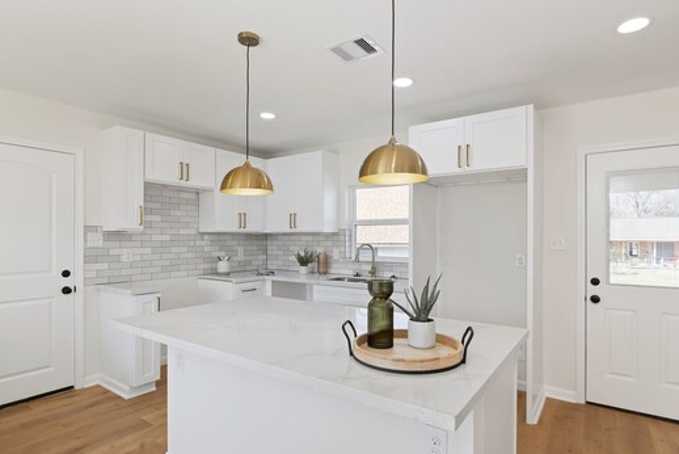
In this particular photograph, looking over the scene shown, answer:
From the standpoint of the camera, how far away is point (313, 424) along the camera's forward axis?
1.68 meters

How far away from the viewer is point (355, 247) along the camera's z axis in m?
4.59

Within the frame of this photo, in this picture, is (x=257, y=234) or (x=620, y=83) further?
(x=257, y=234)

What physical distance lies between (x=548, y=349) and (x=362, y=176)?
2569 mm

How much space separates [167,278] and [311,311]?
97.1 inches

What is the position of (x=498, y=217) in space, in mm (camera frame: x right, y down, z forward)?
(1434, -83, 3589)

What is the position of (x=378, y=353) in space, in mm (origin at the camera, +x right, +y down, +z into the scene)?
(141, 461, 1439)

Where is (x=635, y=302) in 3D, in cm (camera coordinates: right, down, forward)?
(224, 57, 297)

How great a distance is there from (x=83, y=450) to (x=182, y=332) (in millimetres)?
1458

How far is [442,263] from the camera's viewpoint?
392 centimetres

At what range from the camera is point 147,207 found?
4059 millimetres

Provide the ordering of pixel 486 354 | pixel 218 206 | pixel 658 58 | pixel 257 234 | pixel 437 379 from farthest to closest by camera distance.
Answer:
pixel 257 234
pixel 218 206
pixel 658 58
pixel 486 354
pixel 437 379

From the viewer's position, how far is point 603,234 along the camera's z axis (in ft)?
10.2

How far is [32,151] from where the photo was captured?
10.8 ft

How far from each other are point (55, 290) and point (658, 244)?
4766mm

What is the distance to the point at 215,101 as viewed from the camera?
332 cm

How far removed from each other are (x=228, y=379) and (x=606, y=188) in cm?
304

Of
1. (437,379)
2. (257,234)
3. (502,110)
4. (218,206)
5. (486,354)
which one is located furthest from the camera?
(257,234)

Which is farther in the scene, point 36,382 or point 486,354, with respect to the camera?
point 36,382

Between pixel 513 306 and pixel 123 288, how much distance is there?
11.3ft

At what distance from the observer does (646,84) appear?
9.24 feet

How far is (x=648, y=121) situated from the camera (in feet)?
9.70

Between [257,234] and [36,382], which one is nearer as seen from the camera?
[36,382]
